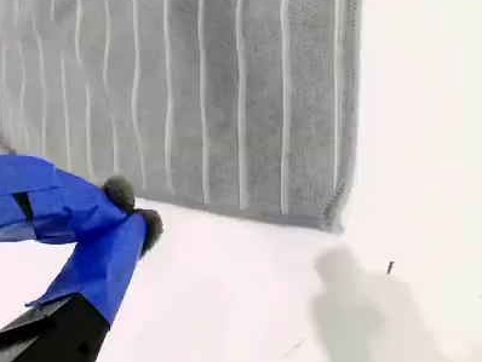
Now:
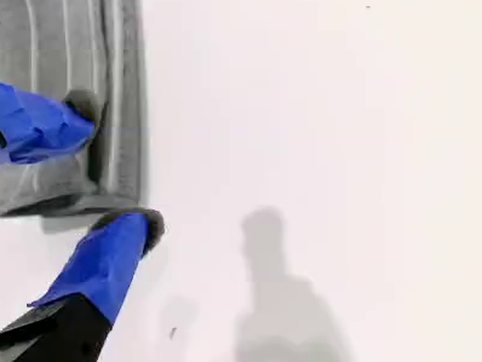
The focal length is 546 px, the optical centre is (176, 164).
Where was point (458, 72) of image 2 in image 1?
out of view
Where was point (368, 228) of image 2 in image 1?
out of view
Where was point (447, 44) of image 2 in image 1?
out of view
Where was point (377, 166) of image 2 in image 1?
out of view
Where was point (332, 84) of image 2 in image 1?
out of view
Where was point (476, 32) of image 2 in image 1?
out of view
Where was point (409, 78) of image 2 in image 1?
out of view
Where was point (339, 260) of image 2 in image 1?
out of view
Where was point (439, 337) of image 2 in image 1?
out of view
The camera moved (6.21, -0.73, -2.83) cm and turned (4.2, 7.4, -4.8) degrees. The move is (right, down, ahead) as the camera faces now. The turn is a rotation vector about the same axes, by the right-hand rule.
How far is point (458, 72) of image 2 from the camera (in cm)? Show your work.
Match in image 1: out of view, so can't triangulate
Estimated depth ≈ 18.1 cm
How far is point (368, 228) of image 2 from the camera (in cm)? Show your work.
Match in image 1: out of view, so can't triangulate
Estimated depth ≈ 19.7 cm
